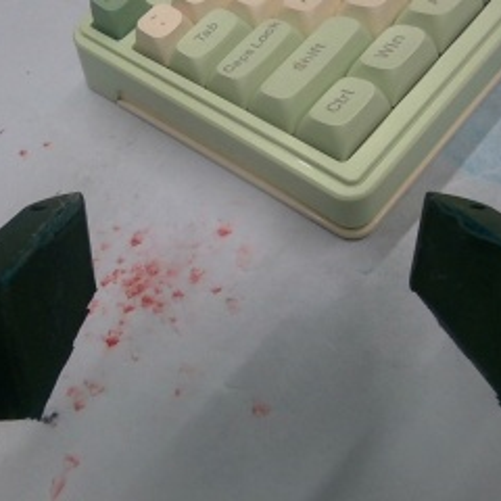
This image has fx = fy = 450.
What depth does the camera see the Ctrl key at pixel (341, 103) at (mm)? Approximately 125 mm.
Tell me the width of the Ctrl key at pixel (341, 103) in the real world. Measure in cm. Approximately 1.6 cm.
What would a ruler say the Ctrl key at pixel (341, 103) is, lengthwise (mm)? Approximately 23 mm.
